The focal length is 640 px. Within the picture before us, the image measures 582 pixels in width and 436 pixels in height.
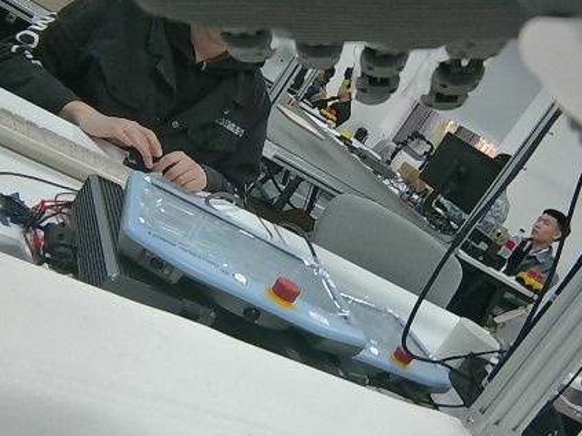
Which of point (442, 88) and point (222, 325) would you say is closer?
point (442, 88)

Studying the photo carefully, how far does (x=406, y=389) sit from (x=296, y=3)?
2.817 ft

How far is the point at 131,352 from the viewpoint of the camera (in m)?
0.462

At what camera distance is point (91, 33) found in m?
1.269

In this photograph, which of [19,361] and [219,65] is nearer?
[19,361]

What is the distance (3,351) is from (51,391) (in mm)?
38

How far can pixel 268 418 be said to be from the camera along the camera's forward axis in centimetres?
49.2

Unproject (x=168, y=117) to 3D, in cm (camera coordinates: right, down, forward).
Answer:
(-25.2, -20.8, 131.8)

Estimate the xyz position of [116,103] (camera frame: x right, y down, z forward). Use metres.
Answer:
(-0.344, -0.226, 1.264)

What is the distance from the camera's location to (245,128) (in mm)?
1422

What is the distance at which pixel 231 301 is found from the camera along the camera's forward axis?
644 mm

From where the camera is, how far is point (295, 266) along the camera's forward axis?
0.818 m

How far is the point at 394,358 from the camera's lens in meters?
0.918

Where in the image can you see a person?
(142, 72)

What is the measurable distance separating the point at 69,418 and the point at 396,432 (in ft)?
1.104

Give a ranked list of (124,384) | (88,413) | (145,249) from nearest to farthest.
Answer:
1. (88,413)
2. (124,384)
3. (145,249)

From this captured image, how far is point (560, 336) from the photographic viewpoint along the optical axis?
2.175ft

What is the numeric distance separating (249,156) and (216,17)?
4.455 feet
